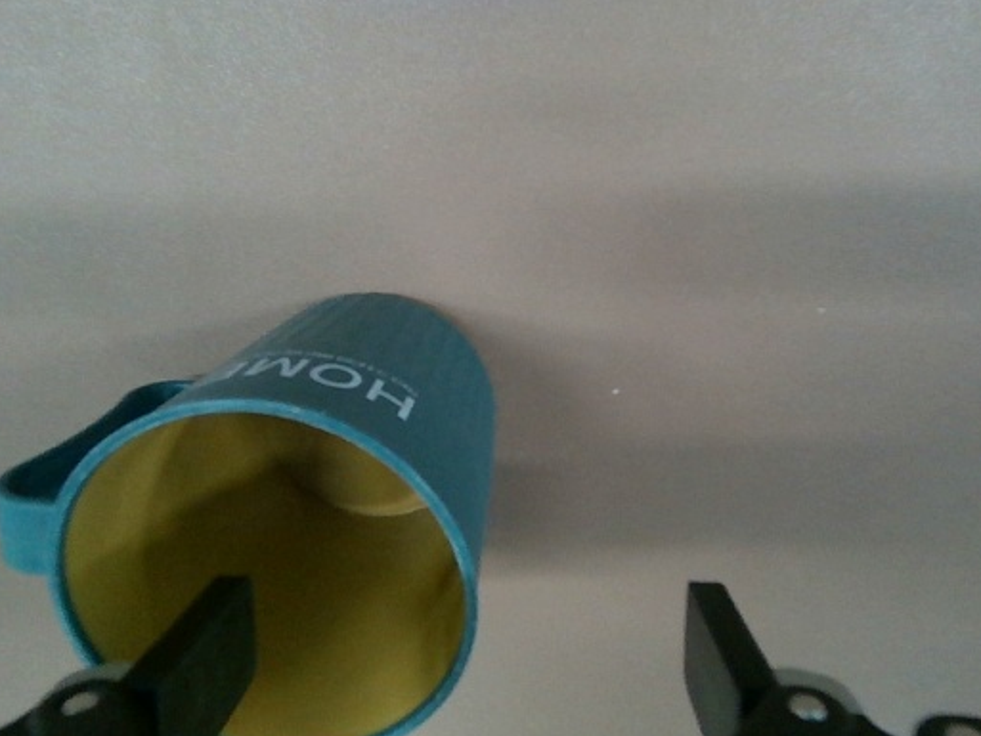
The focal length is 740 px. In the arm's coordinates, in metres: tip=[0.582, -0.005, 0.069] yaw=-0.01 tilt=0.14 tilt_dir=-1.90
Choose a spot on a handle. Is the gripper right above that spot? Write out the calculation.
Handle: pixel (25, 492)
Where the gripper would land: (476, 597)
Error right in the image: about -0.095 m
Error up in the image: about 0.026 m
Image right, in the arm's axes = (cos(yaw), sin(yaw)) = (cos(-0.01), sin(-0.01)) = (1.000, -0.010)
Image up, in the arm's axes = (-sin(yaw), cos(yaw)) = (0.010, 1.000)
Move = error right * image right + error up * image up = -0.095 * (1.000, -0.010) + 0.026 * (0.010, 1.000) = (-0.095, 0.027) m
Target = tip + move = (0.582, -0.005) + (-0.095, 0.027) = (0.487, 0.022) m
Length of the move = sqrt((-0.095)^2 + 0.027^2) = 0.099 m
Lined up (within 0.02 m)? 0.099 >= 0.02, so no
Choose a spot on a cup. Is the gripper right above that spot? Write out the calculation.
Cup: pixel (318, 469)
Where the gripper would land: (476, 597)
Error right in the image: about -0.058 m
Error up in the image: about -0.004 m
Image right, in the arm's axes = (cos(yaw), sin(yaw)) = (cos(-0.01), sin(-0.01)) = (1.000, -0.010)
Image up, in the arm's axes = (-sin(yaw), cos(yaw)) = (0.010, 1.000)
Move = error right * image right + error up * image up = -0.058 * (1.000, -0.010) + (-0.004) * (0.010, 1.000) = (-0.058, -0.003) m
Target = tip + move = (0.582, -0.005) + (-0.058, -0.003) = (0.524, -0.008) m
Length of the move = sqrt((-0.058)^2 + (-0.003)^2) = 0.058 m
Lined up (within 0.02 m)? 0.058 >= 0.02, so no
